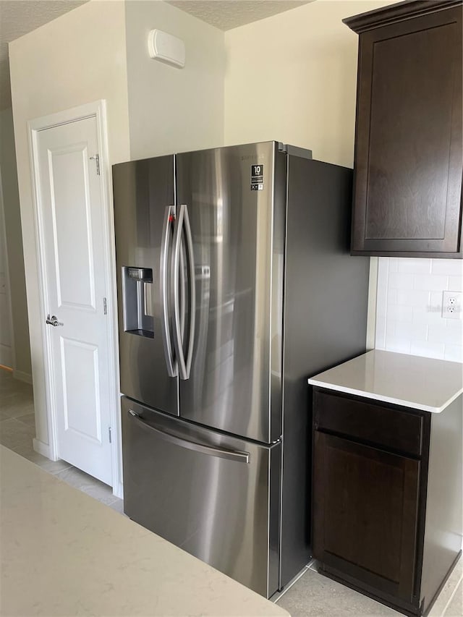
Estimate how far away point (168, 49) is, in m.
2.45
